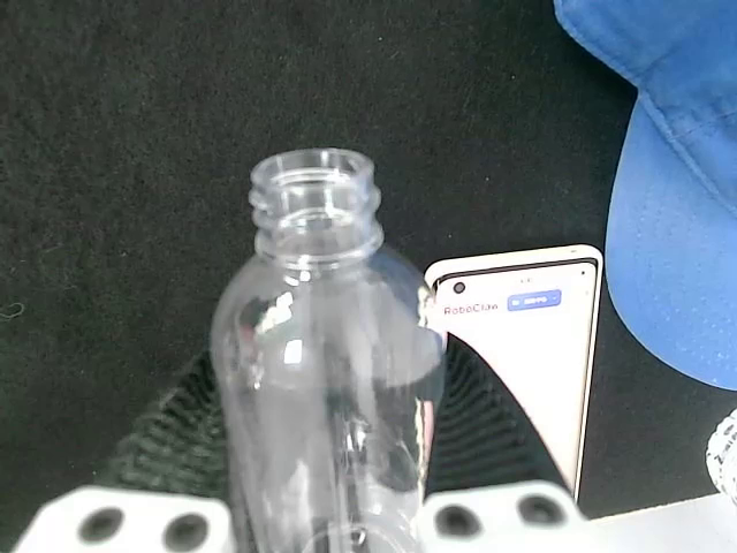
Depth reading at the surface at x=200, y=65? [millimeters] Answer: 174 mm
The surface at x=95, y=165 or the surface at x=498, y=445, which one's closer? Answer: the surface at x=498, y=445
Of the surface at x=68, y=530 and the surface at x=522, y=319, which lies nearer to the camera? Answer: the surface at x=68, y=530
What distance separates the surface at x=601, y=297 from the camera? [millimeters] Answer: 225 mm
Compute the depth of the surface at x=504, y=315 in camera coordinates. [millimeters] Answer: 217 mm
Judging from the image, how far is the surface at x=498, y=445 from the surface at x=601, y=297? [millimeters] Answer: 156 mm
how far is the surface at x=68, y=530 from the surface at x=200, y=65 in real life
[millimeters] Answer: 146 mm
